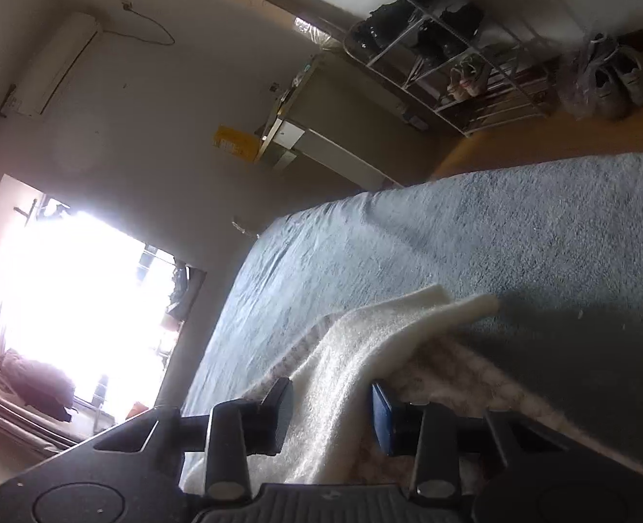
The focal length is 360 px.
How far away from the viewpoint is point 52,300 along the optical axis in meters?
2.178

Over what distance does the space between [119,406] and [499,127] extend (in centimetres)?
299.3

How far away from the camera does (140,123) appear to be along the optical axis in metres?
1.841

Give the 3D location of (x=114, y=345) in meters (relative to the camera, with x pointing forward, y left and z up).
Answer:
(2.423, 1.614, -0.608)

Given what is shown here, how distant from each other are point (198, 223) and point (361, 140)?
1.075 m

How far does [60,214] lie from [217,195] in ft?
4.416

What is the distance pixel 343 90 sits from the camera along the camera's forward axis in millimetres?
1381

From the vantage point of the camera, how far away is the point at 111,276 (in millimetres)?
2419

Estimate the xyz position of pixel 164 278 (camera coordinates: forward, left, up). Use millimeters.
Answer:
(2570, 1198, -105)

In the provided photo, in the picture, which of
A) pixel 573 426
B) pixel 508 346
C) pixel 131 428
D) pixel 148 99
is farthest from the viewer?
pixel 148 99

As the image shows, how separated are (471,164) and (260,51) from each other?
3.831 feet

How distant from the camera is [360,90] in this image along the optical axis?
4.616 ft

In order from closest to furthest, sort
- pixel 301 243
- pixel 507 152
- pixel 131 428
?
1. pixel 131 428
2. pixel 301 243
3. pixel 507 152

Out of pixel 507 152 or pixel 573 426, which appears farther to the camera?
pixel 507 152

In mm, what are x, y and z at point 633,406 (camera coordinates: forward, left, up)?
(95, -125, -53)

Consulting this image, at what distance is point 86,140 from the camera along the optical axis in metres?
1.769

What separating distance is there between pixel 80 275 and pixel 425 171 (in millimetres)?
2440

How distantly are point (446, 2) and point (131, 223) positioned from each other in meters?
1.897

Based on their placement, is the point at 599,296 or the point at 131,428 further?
the point at 599,296

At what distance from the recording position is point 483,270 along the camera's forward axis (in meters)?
0.224

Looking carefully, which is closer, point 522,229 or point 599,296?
point 599,296

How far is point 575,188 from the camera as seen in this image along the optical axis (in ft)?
0.562

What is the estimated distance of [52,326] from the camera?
216.9cm
